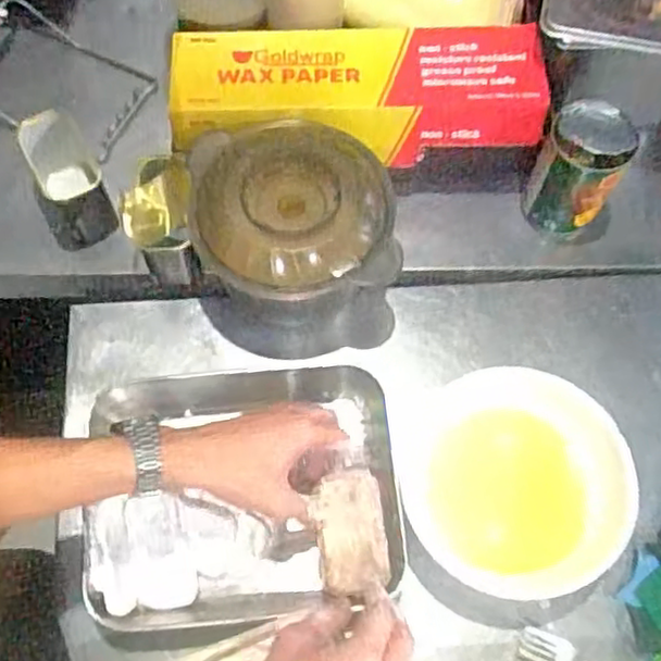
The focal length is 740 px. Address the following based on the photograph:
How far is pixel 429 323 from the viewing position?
72.7 cm

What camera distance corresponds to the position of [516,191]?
29.81 inches

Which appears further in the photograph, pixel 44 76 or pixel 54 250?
pixel 44 76

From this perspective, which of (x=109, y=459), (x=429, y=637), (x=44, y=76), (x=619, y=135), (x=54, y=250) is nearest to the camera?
(x=109, y=459)

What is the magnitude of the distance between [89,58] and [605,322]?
2.081 ft

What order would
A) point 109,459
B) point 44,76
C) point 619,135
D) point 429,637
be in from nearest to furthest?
point 109,459, point 429,637, point 619,135, point 44,76

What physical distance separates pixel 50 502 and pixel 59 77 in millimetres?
578

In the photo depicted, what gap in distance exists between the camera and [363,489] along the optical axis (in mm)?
608

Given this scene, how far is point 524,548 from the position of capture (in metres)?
0.596

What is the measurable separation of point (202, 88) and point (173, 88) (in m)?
0.027

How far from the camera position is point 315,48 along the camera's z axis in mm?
711

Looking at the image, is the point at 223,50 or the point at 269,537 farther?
the point at 223,50

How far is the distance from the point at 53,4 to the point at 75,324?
1.236ft

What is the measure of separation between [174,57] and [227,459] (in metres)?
0.402

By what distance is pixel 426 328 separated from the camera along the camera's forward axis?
0.725 meters

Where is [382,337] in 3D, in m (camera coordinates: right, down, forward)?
(0.050, 0.007, 0.718)

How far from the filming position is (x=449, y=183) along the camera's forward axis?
76.0 cm

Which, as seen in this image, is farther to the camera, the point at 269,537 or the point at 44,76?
the point at 44,76

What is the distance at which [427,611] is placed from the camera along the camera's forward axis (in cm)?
60.6

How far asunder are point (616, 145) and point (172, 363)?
0.442m

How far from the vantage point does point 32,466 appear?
1.458 feet

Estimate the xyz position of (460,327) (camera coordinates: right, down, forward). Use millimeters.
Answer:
(126, -2, 728)

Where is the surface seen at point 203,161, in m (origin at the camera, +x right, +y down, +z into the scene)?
(-0.115, -0.154, 0.678)
